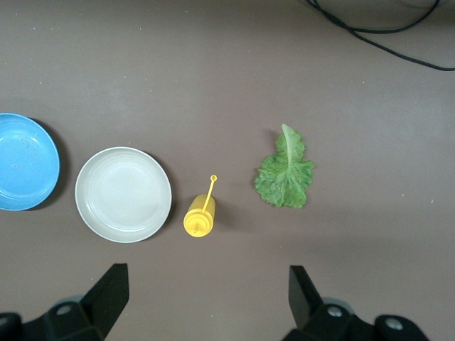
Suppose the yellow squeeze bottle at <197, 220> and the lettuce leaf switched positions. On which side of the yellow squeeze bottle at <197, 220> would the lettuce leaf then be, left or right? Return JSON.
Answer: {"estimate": "left"}
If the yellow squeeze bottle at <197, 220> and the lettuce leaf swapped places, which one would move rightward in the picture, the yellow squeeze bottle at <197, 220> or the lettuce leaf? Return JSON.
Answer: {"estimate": "the yellow squeeze bottle"}
